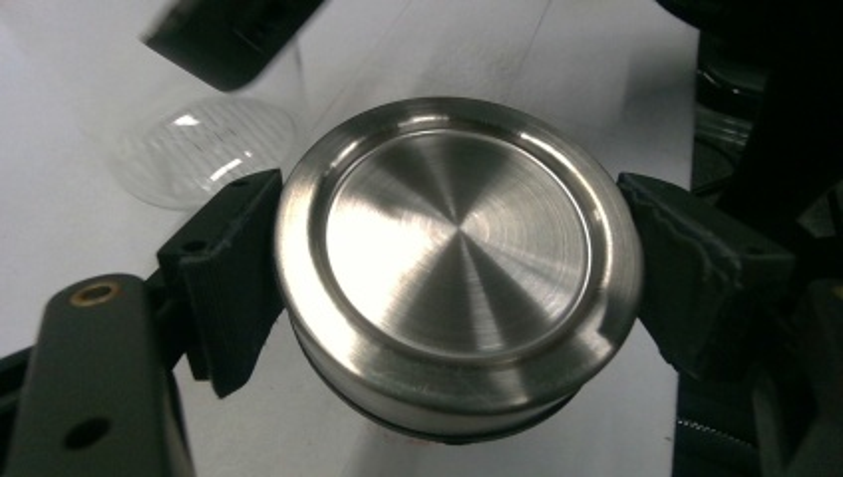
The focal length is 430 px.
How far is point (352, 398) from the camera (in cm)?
8.0
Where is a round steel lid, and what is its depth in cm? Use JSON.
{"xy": [458, 251], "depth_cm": 8.6}
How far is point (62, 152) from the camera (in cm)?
22.3
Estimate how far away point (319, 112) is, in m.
0.243
